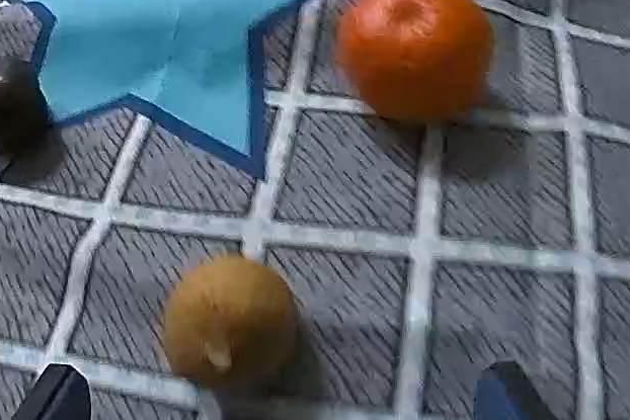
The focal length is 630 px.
Which half of the picture would contain the blue star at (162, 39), left or right, after a flip that keeps the left and right edges where they are?
left

If this photo were rotated 180 degrees, which would then sit nearer the bottom edge, the blue star or the tan-brown round fruit at (230, 327)?
the blue star

Which would a tape measure from the camera show a smaller reading for, the tan-brown round fruit at (230, 327) or the blue star?
the tan-brown round fruit

